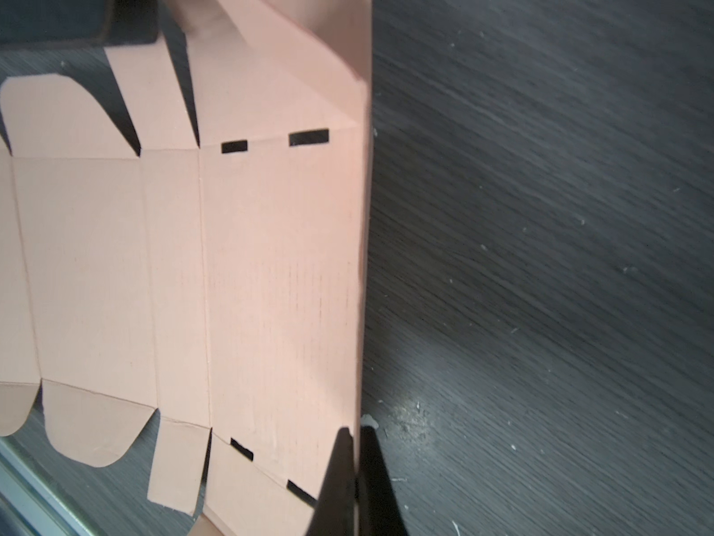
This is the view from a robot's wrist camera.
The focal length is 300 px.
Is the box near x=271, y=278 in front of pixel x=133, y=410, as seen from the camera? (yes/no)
Yes
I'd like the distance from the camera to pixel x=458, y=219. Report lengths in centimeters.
Roughly 12.9 centimeters
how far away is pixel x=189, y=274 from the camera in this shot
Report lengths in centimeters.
Roughly 14.8 centimeters
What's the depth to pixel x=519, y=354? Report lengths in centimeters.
Roughly 12.8 centimeters
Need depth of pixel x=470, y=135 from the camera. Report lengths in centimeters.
Roughly 12.4 centimeters
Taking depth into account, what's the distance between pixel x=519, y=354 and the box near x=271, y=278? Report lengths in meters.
Roughly 0.110 meters
